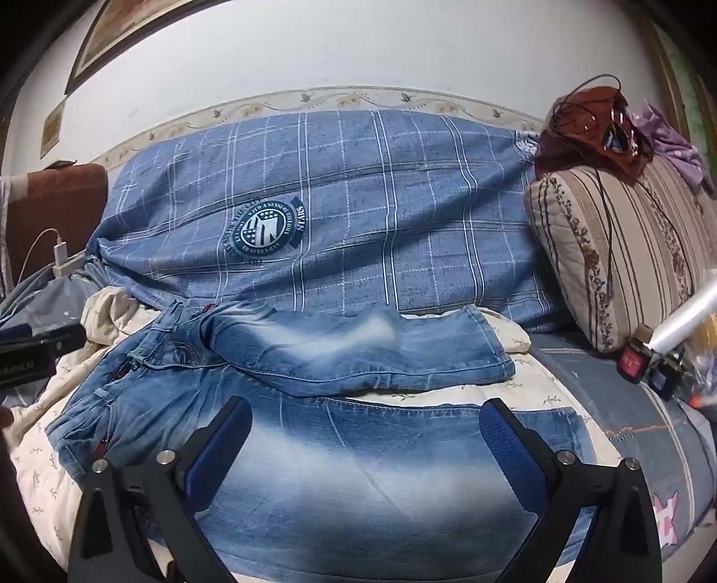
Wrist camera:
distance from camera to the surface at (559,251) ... 0.350 metres
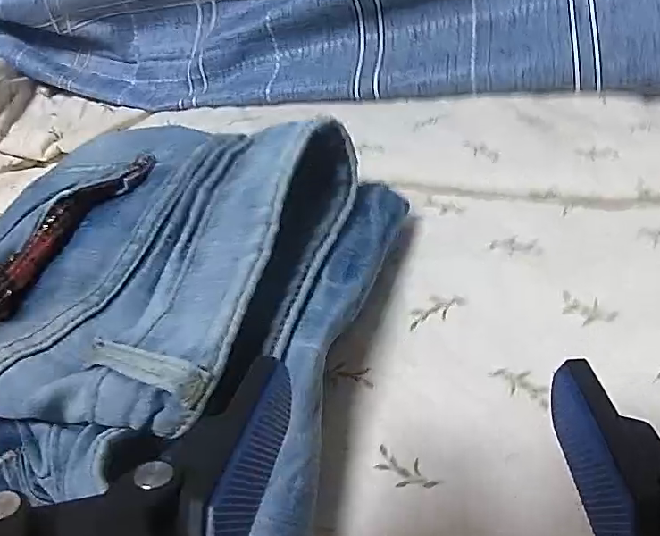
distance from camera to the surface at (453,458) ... 0.190 metres
